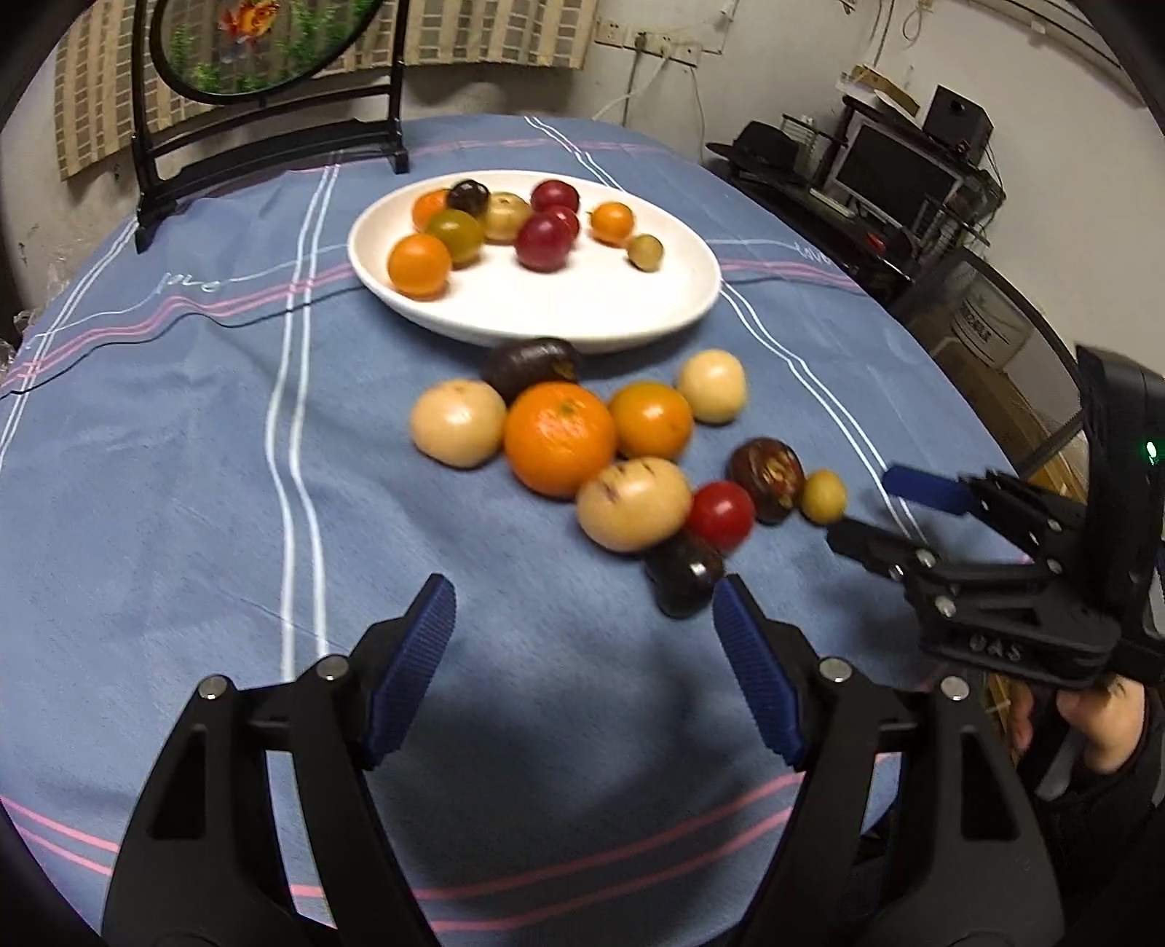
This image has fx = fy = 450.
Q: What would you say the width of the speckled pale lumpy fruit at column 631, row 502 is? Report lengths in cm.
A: 4.1cm
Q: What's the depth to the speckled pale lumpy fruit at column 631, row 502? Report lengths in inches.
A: 5.9in
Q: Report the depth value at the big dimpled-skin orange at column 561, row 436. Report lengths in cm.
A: 16.7cm
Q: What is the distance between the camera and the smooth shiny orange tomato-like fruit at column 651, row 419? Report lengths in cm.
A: 18.8cm
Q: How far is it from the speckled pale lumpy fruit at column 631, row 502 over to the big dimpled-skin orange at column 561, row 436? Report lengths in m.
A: 0.038m
